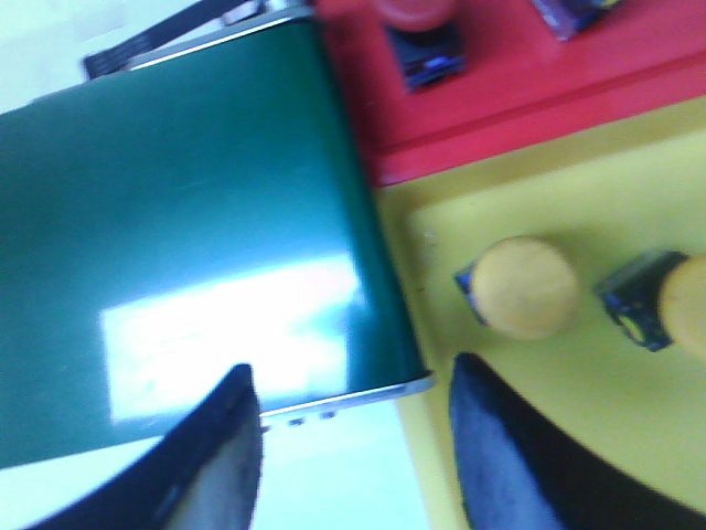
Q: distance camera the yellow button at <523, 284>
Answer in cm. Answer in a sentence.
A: The yellow button at <523, 284> has a depth from the camera of 20.0 cm.
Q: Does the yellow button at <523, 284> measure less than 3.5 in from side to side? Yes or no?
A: Yes.
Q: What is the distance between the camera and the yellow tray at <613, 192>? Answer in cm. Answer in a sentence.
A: In camera coordinates, the yellow tray at <613, 192> has a depth of 27.0 cm.
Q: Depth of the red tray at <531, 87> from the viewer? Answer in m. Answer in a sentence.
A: Relative to the camera, the red tray at <531, 87> sits at a depth of 0.274 m.
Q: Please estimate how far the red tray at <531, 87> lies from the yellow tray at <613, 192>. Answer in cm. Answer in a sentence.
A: The real-world distance between the red tray at <531, 87> and the yellow tray at <613, 192> is approximately 6.6 cm.
